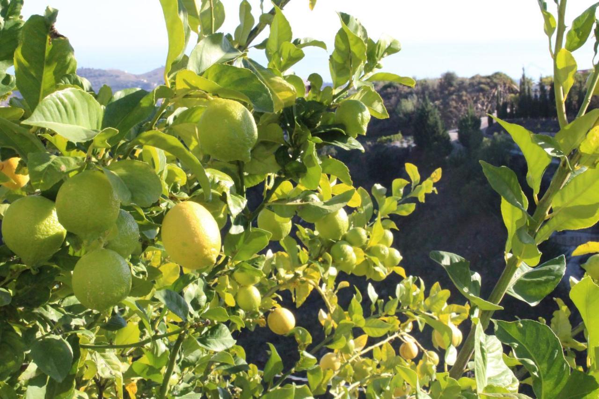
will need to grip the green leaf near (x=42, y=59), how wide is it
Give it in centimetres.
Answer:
Approx. 6.4 cm.
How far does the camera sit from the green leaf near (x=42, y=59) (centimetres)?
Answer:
Approx. 83.0 cm.
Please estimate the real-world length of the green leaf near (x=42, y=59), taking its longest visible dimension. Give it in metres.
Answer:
Approx. 0.105 m.
